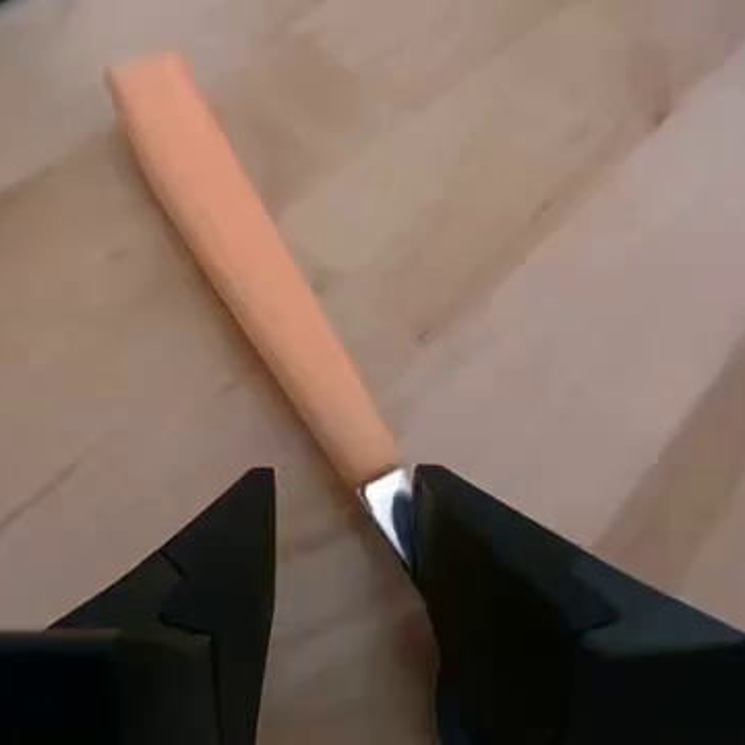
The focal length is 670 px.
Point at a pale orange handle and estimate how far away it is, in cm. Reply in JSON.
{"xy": [185, 156], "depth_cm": 14.0}
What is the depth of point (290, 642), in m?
0.105
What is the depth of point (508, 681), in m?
0.073
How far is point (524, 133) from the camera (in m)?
0.164
